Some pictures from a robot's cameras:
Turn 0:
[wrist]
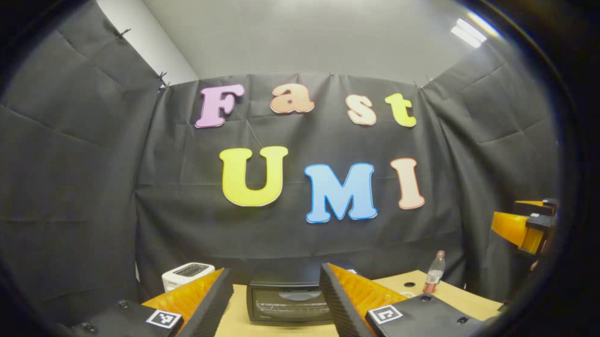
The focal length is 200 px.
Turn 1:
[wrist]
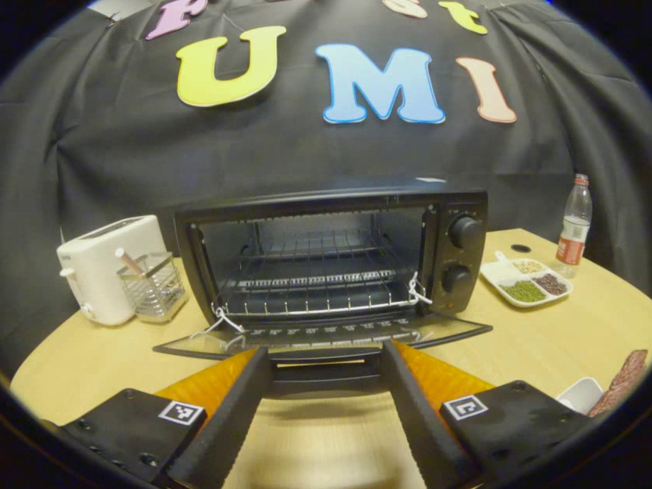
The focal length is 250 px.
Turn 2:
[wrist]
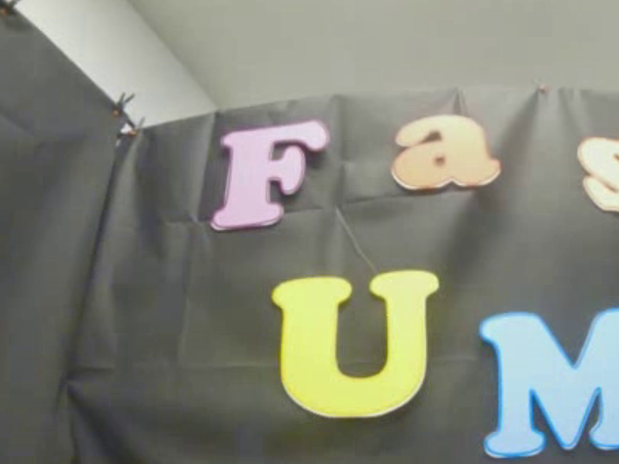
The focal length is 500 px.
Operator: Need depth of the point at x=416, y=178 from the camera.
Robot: 1199 millimetres.
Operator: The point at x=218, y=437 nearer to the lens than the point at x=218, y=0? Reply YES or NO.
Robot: YES.
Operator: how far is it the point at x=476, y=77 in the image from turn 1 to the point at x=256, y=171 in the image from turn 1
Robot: Close to 830 millimetres.
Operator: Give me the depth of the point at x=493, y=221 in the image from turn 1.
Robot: Depth: 675 millimetres.
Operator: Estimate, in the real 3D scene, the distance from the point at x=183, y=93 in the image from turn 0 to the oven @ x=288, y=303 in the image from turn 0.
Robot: Straight line: 1486 millimetres.
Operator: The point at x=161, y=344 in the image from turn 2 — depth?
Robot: About 1100 millimetres.
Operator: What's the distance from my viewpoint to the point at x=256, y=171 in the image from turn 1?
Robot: The depth is 606 millimetres.
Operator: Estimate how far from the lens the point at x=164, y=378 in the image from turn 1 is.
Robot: Somewhere near 229 millimetres.
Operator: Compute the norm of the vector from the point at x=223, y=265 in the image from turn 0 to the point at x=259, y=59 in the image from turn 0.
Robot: About 2570 millimetres apart.
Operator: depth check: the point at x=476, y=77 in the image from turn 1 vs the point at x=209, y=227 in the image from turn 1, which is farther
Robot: The point at x=476, y=77 in the image from turn 1 lies farther out.
